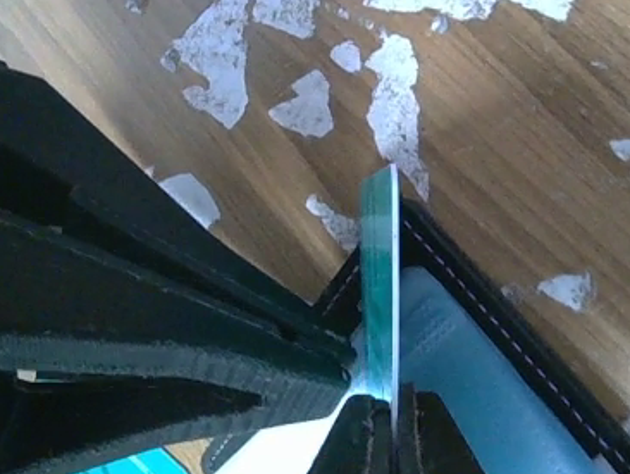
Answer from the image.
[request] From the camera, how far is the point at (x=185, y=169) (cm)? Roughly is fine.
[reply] 18 cm.
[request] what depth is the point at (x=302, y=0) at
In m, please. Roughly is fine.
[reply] 0.14 m.
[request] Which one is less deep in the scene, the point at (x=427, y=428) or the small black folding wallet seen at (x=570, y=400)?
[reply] The point at (x=427, y=428).
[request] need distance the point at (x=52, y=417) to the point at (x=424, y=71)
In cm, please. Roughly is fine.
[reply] 9 cm.
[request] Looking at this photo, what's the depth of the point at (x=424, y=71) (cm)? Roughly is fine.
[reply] 12 cm.
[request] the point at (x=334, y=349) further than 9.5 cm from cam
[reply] Yes.
